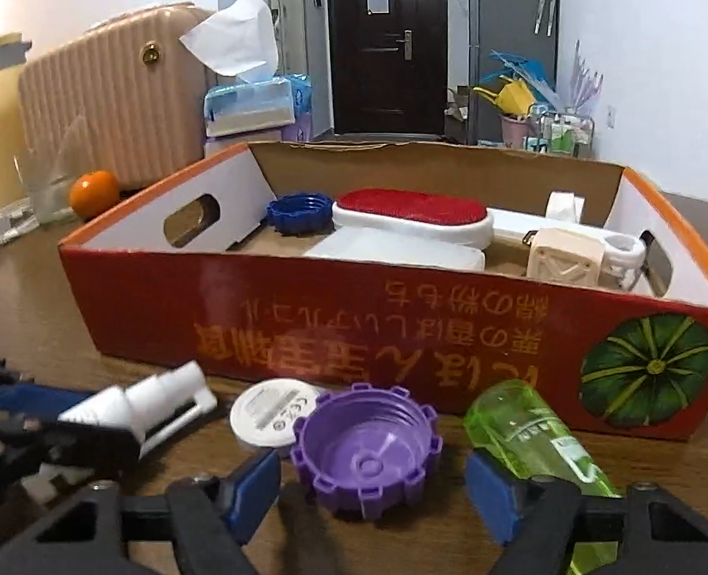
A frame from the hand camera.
Give the depth of the orange at (93, 193) relative to the camera. Reply in plain English.

Looking through the camera, the orange at (93, 193) is about 46.5 centimetres away.

Which one is more distant from the lens: the white round lid at (272, 412) or the pink suitcase at (121, 100)? Reply in plain English.

Comparing the white round lid at (272, 412) with the pink suitcase at (121, 100), the object at greater depth is the pink suitcase.

Which is farther out, the purple cap at (368, 459) or the green bottle at (535, 443)? Reply in plain English.

In this photo, of the purple cap at (368, 459) and the green bottle at (535, 443), the more distant one is the purple cap.

Checking: how far is the orange at (93, 193) from the green bottle at (535, 443)? Reply in plain English.

The 3D distance between the orange at (93, 193) and the green bottle at (535, 443) comes to 51.6 centimetres.

camera-to-pixel (350, 28) minus camera-to-pixel (648, 285)? Reply in plain English.

The additional distance from the camera to pixel (350, 28), beyond pixel (648, 285), is 388.0 centimetres.

which of pixel (617, 46) and pixel (592, 204) does the camera see from farther away
Reply in plain English.

Of pixel (617, 46) and pixel (592, 204), the camera is farther from pixel (617, 46).

